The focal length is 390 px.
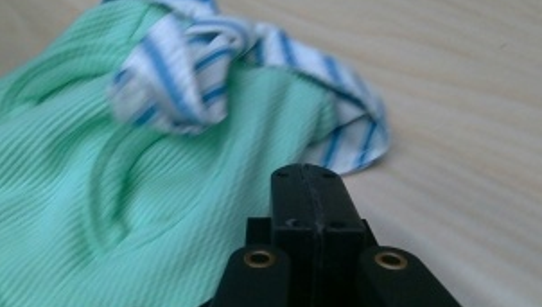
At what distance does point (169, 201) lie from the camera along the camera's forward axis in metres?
0.113

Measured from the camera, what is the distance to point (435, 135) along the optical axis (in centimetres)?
15.7

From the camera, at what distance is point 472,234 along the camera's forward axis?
0.135 meters

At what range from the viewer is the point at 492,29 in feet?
0.604

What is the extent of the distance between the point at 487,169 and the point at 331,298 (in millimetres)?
103

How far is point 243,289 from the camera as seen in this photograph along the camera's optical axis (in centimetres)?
6.1

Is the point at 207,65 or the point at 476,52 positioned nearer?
the point at 207,65

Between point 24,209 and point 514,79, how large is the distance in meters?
0.201

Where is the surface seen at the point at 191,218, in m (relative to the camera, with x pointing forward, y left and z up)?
(0.097, 0.020, -0.016)

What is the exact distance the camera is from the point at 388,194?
0.145 metres

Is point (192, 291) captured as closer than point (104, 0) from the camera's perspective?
Yes

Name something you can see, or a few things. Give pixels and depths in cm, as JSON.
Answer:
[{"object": "striped collar", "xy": [180, 67], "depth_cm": 12.0}]

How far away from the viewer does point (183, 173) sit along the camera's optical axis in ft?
0.392

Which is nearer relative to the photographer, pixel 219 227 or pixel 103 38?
pixel 219 227

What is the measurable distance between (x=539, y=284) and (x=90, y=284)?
0.134 metres

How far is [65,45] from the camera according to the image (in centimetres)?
17.2

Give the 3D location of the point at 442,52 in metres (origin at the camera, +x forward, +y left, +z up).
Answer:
(0.179, -0.078, 0.045)

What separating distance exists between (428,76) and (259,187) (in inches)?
4.18
